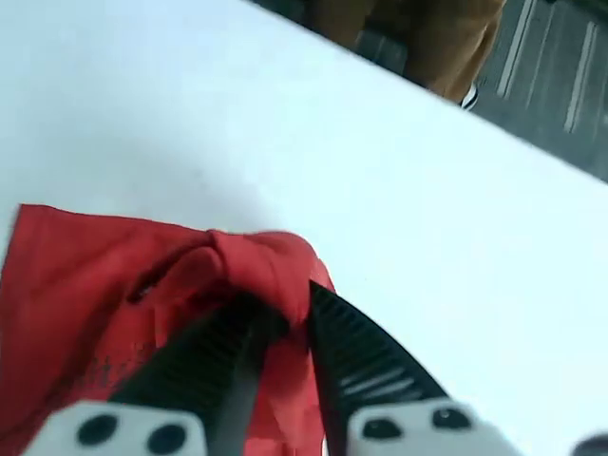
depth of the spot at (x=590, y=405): In camera coordinates, the spot at (x=590, y=405) has a depth of 12.1 in.
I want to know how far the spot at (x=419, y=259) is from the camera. In camera coordinates, the spot at (x=419, y=259) has a depth of 12.2 in.
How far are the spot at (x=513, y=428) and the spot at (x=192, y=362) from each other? distance from the spot at (x=513, y=428) to the spot at (x=192, y=362) is roughly 10.9 in
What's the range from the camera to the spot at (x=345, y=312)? The scene depth at the spot at (x=345, y=312) is 4.8 in.
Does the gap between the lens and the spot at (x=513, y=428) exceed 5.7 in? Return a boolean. True
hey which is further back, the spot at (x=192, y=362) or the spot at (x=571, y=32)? Checking the spot at (x=192, y=362) against the spot at (x=571, y=32), the farther from the camera turns out to be the spot at (x=571, y=32).
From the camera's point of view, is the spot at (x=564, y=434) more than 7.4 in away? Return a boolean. True
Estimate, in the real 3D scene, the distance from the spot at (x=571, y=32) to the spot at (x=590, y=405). Between the spot at (x=571, y=32) and the spot at (x=590, y=405), the distance is 59.3 in.
